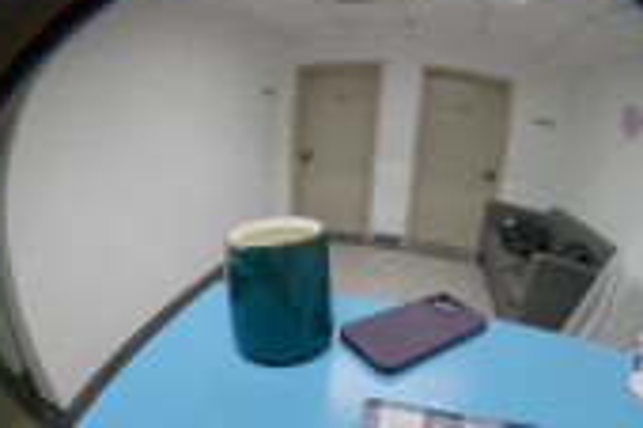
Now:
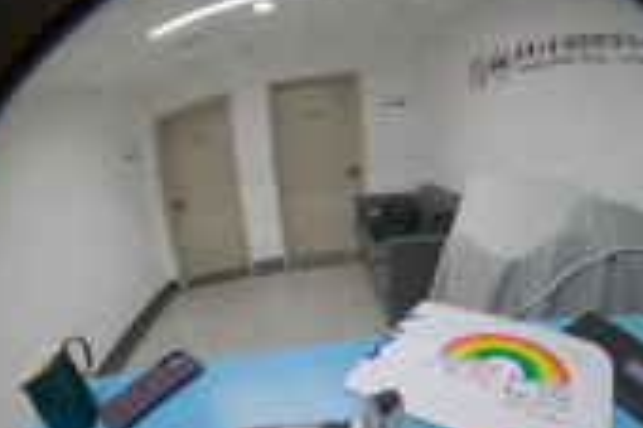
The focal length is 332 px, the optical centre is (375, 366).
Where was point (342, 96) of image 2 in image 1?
[493, 100]
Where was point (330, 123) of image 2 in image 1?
[477, 121]
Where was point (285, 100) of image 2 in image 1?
[437, 86]
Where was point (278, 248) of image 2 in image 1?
[400, 226]
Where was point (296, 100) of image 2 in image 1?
[448, 89]
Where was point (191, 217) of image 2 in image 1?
[316, 171]
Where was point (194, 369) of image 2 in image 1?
[481, 323]
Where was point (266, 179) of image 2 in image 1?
[404, 157]
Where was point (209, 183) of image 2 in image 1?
[344, 144]
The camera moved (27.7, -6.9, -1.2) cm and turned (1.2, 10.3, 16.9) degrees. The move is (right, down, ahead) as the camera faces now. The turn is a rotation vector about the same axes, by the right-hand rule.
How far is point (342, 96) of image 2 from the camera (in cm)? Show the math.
Match in image 1: (493, 100)
Lens distortion: too large to triangulate
Depth: about 261.3 cm
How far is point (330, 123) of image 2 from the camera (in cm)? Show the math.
Match in image 1: (477, 121)
Lens distortion: too large to triangulate
Depth: about 277.7 cm
